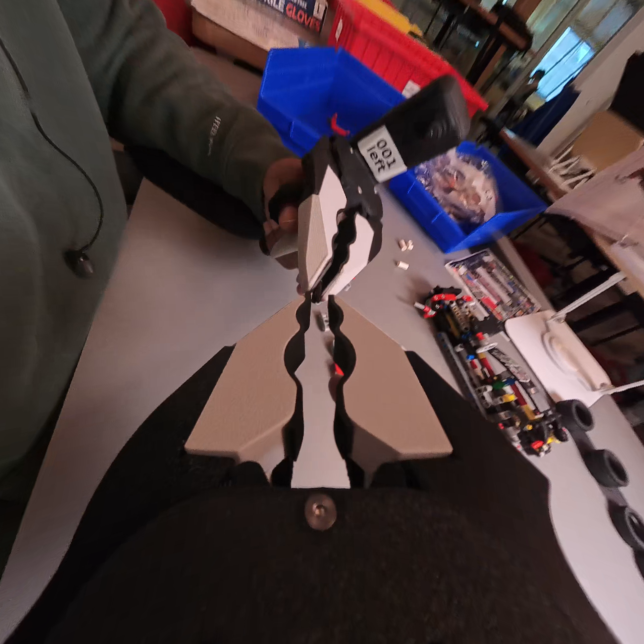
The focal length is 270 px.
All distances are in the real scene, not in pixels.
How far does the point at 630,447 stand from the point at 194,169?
0.73 meters

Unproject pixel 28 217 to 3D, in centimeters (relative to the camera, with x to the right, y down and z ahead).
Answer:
(-16.8, -6.0, 15.5)

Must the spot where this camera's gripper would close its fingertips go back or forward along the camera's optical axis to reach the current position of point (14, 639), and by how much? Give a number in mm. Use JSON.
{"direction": "back", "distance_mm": 113}

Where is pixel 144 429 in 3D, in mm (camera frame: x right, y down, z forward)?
(-45, 27, 68)

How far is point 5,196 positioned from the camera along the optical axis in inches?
5.50

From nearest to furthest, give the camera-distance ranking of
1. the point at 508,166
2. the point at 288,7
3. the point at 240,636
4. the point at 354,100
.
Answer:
1. the point at 240,636
2. the point at 354,100
3. the point at 288,7
4. the point at 508,166

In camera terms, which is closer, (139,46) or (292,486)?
(292,486)

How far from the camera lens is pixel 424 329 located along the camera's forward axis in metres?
0.36

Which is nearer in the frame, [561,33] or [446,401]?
[446,401]

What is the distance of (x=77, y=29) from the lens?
0.749 ft

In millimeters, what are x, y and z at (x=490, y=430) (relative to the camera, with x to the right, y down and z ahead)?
(43, 28, 68)

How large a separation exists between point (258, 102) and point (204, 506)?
1.693ft

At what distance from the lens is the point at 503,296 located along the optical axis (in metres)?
0.51

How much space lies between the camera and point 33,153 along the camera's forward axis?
0.533 feet

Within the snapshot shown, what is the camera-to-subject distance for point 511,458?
62 millimetres

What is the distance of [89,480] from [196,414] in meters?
0.15

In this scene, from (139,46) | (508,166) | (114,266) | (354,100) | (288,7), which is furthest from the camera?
(508,166)

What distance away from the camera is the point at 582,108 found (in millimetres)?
3726

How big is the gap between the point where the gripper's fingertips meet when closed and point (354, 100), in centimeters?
64.8

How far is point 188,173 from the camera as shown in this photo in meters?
0.30

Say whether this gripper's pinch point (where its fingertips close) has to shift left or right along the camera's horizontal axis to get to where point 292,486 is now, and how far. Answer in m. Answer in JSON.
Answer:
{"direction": "left", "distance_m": 0.022}

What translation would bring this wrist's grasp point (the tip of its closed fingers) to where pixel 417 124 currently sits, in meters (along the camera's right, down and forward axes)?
(0.071, -0.131, 0.046)

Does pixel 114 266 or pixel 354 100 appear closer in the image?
pixel 114 266

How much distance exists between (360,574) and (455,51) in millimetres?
5971

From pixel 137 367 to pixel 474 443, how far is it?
0.728ft

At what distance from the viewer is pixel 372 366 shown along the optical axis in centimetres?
8.8

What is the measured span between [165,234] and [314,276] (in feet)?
0.67
